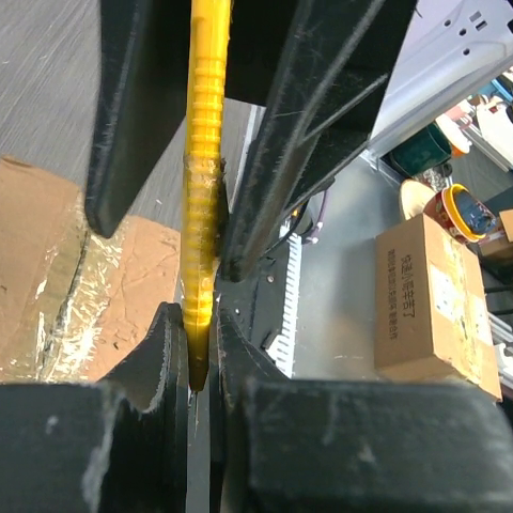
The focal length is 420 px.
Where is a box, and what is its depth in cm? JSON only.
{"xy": [433, 337], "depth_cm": 53.7}
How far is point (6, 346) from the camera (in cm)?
26.3
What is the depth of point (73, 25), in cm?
55.8
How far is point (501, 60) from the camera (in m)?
0.555
